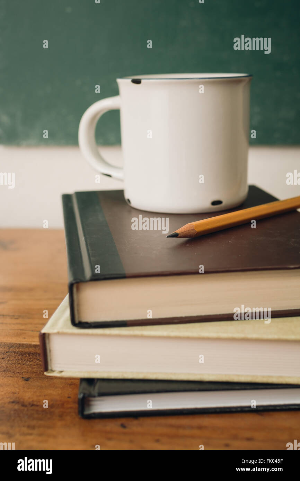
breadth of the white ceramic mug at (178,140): 8.7 cm
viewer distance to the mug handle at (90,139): 45.7 cm
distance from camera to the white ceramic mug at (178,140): 39.8 cm
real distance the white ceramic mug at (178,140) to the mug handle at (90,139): 8.5 cm
